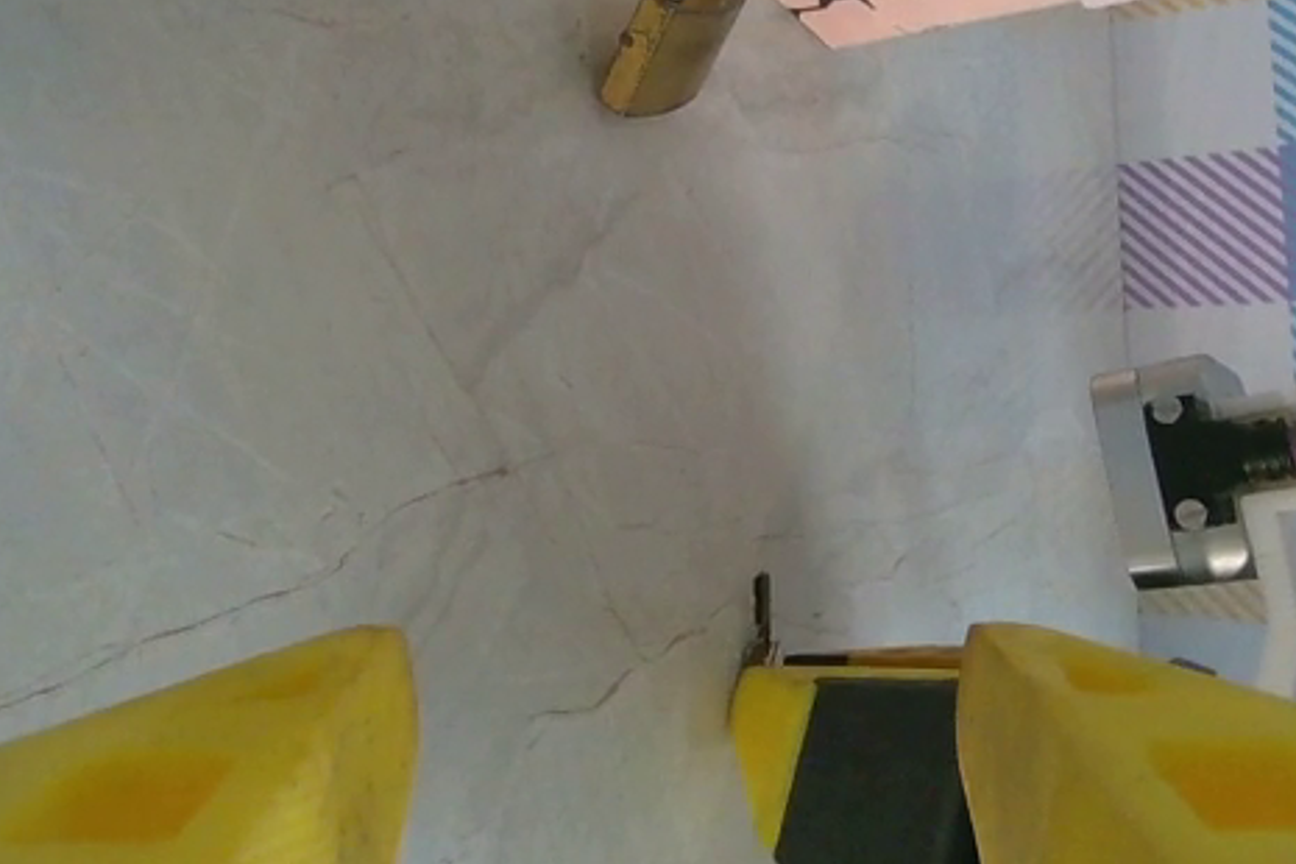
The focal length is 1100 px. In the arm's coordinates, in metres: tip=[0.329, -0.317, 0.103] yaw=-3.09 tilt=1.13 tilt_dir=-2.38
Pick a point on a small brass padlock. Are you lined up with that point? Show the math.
Small brass padlock: at (675, 37)
Going straight down, the gripper lands at: (126, 620)
Gap right in the picture ≈ 0.085 m
Gap up in the picture ≈ 0.100 m
Picture right, in the arm's axes = (cos(yaw), sin(yaw)) = (cos(-3.09), sin(-3.09)) = (-0.999, -0.052)
Picture up, in the arm's axes = (-sin(yaw), cos(yaw)) = (0.052, -0.999)
Move = gap right × picture right + gap up × picture up = 0.085 × (-0.999, -0.052) + 0.100 × (0.052, -0.999) = (-0.080, -0.104) m
New position = tip + move = (0.329, -0.317) + (-0.080, -0.104) = (0.249, -0.421) m
Length of the move = √((-0.080)² + (-0.104)²) = 0.131 m
Lined up (within 0.02 m)? 0.131 ≥ 0.02, so no
